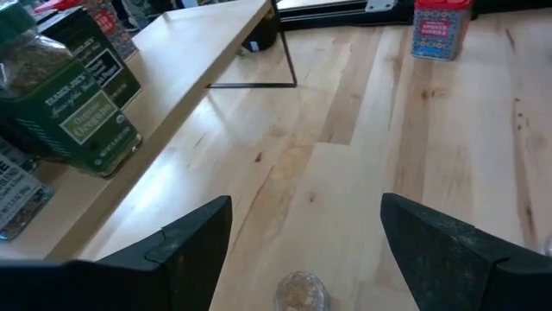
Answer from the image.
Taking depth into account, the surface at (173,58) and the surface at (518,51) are 18.3 inches apart.
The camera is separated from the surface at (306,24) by 24.0 inches.
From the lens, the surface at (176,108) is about 9.6 inches away.
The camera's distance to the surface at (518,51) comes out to 15.3 inches.
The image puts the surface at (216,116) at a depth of 19.0 inches.
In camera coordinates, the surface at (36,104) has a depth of 6.0 inches.
